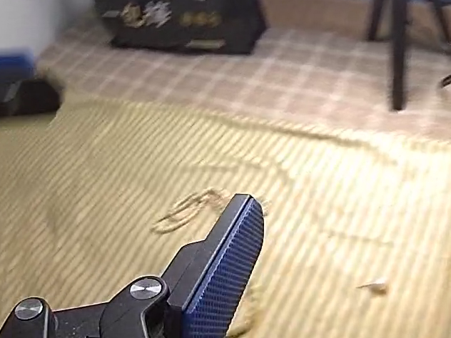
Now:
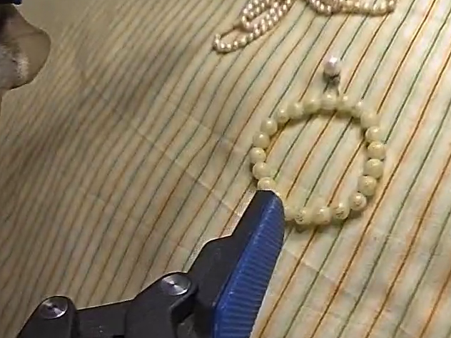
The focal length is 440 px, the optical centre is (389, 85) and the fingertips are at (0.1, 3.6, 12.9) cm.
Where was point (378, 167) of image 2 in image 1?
[255, 306]
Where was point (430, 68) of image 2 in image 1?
[287, 252]
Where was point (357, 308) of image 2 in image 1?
out of view
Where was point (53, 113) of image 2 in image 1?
[29, 257]
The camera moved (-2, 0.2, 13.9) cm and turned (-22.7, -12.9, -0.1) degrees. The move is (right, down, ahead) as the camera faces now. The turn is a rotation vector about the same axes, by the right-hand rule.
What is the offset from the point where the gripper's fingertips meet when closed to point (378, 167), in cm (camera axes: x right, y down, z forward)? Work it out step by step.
Match in image 1: (255, 306)
Lens distortion: too large to triangulate
Depth ≈ 17.4 cm
Right of the camera = (x - centre x) × depth / focal length = (378 - 389) × 17.4 / 440 = -0.4 cm
Down from the camera = (y - centre y) × depth / focal length = (167 - 85) × 17.4 / 440 = 3.2 cm
Offset = (right, down, depth) - fingertips = (-0.4, 3.2, 17.4) - (0.1, 3.6, 12.9) = (-0.5, -0.4, 4.5) cm
Between the fingers? no
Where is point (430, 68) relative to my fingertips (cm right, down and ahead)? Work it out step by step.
Match in image 1: (287, 252)
Lens distortion: too large to triangulate
Depth ≈ 19.5 cm
Right of the camera = (x - centre x) × depth / focal length = (430 - 389) × 19.5 / 440 = 1.8 cm
Down from the camera = (y - centre y) × depth / focal length = (68 - 85) × 19.5 / 440 = -0.8 cm
Offset = (right, down, depth) - fingertips = (1.8, -0.8, 19.5) - (0.1, 3.6, 12.9) = (1.7, -4.4, 6.6) cm
Between the fingers? no
